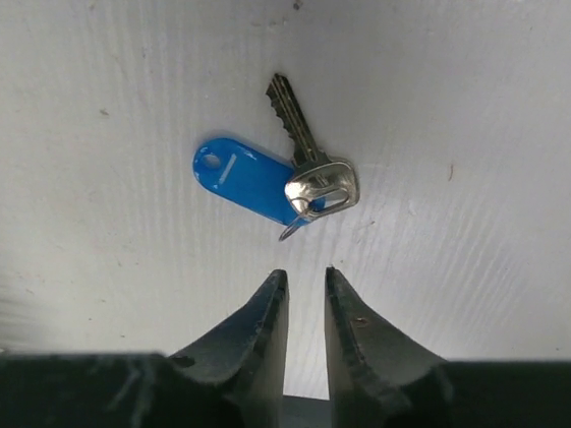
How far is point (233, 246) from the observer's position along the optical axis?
0.593 feet

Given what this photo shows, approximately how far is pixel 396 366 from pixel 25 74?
5.49 inches

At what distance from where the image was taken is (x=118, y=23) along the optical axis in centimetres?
12.7

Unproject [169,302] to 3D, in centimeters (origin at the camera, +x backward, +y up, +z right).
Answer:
(-21.0, -4.2, -5.5)

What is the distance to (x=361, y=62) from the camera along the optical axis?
0.125 meters

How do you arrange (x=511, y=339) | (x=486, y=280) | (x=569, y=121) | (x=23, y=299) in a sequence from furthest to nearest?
1. (x=23, y=299)
2. (x=511, y=339)
3. (x=486, y=280)
4. (x=569, y=121)

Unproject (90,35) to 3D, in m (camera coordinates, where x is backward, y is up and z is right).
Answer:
(-0.130, 0.051, -0.056)

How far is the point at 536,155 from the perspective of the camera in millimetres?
137

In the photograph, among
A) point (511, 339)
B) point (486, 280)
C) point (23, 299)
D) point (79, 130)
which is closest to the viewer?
point (79, 130)

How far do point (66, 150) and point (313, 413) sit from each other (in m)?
0.208

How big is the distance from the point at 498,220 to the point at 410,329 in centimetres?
7.4

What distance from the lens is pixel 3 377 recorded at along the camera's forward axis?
3.3cm

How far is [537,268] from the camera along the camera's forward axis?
17.0 centimetres

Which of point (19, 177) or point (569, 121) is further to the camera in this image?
point (19, 177)

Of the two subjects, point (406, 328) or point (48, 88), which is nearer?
point (48, 88)

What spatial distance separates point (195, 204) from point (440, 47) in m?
0.100

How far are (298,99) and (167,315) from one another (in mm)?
134

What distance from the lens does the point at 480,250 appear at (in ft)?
0.547

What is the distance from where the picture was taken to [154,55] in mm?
132

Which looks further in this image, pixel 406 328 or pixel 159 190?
pixel 406 328

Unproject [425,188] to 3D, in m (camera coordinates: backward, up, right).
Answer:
(-0.151, 0.009, 0.049)

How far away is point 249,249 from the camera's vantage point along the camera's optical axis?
7.12 inches

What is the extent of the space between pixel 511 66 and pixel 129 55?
110 mm
